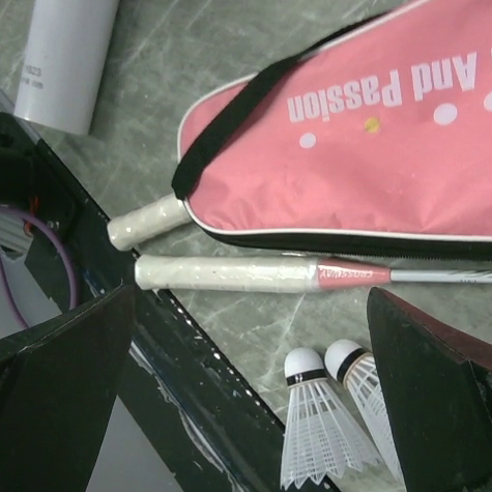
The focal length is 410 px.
Direction check: does moving the white cylindrical tube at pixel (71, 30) to the white shuttlecock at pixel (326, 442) mean going left or right in the image? right
Is the white cylindrical tube at a larger or smaller distance from the camera than the pink racket bag at pixel (424, 134)? Say farther or closer. farther
Which direction, right or left, gets the pink racket bag at pixel (424, 134) over to the white shuttlecock? left
If the gripper picked up the white cylindrical tube, would it bring it closer to the camera or farther from the camera to place it at the white shuttlecock? closer
in the photo, does the pink racket bag at pixel (424, 134) have to go down or up to get to the white cylindrical tube? up
Relative to the photo, should the white shuttlecock be pushed down or up so it arrives at the pink racket bag at pixel (424, 134)? up
